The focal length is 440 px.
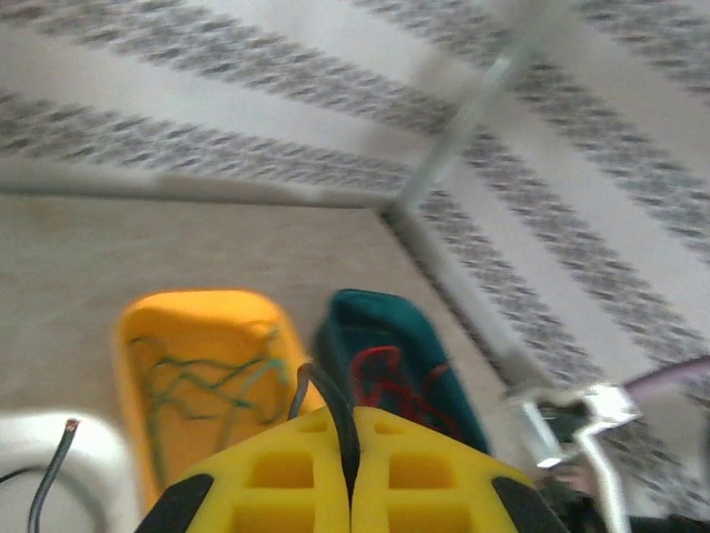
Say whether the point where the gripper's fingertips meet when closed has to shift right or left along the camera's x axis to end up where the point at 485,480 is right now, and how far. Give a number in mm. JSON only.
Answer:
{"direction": "right", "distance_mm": 19}

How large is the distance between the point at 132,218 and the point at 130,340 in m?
0.193

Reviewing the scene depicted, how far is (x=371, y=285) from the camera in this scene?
0.677 meters

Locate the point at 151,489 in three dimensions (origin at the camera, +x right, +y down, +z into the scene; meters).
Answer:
(-0.127, 0.142, 0.281)

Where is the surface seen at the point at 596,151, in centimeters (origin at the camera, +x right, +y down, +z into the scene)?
(36.7, -17.5, 63.8)

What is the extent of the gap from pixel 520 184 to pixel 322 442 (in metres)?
0.730

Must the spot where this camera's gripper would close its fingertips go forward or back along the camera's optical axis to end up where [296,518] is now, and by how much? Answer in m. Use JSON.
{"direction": "back", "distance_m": 0.034}

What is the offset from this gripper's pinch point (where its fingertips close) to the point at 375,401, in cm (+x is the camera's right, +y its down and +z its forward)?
(3.2, 12.0, 42.1)

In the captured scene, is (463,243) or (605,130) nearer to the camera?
(605,130)

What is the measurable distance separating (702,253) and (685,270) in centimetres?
2.8

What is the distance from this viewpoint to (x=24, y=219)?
0.441 m

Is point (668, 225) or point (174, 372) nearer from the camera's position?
point (174, 372)

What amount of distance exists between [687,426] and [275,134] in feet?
2.240

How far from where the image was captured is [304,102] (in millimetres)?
585

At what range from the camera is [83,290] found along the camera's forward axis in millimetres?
423

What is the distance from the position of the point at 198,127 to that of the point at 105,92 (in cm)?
10.9

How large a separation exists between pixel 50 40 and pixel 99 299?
23.8 centimetres

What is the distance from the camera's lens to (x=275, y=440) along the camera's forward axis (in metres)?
0.075

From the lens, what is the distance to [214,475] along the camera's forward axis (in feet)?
0.211

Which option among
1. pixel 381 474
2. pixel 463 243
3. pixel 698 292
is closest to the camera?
pixel 381 474

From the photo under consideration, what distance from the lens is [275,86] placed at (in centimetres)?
54.2

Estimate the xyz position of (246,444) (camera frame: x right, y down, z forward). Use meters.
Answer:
(-0.017, 0.030, 0.074)

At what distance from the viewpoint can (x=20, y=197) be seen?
17.96 inches

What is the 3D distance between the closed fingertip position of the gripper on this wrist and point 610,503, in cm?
18.1

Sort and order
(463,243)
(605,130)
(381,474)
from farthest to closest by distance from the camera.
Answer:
(463,243) → (605,130) → (381,474)

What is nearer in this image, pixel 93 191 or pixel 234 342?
pixel 234 342

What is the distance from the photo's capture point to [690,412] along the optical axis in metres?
0.575
